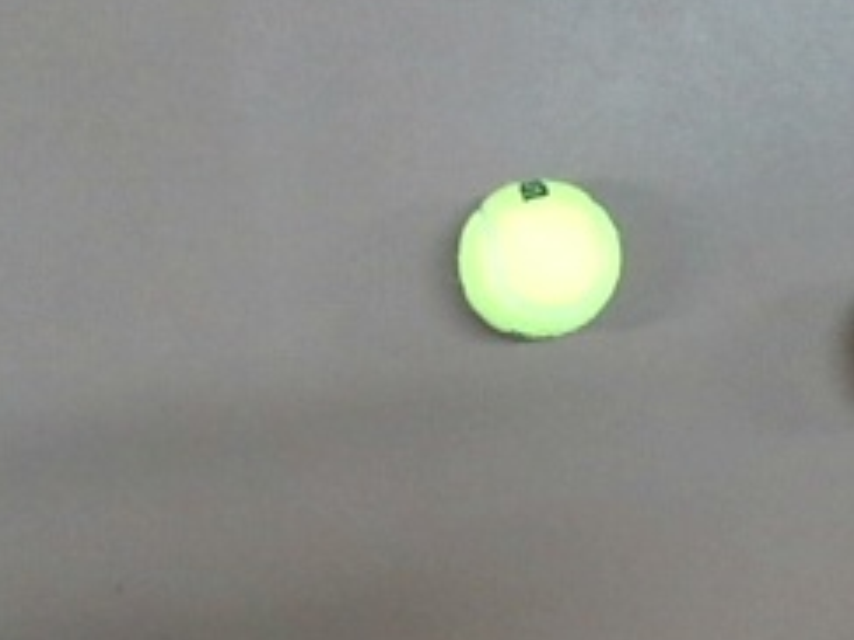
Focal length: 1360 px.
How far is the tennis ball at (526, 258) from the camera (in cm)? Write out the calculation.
True span ~ 6.6 cm
Edges: (460, 258), (621, 258)
Span in the image = 621 - 460 = 161 px
Distance from the camera = focal length * true span / span in the image = 1360 * 6.6 / 161 = 55.8 cm
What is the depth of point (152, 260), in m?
0.607
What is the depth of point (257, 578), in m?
0.637
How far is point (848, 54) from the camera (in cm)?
58.5
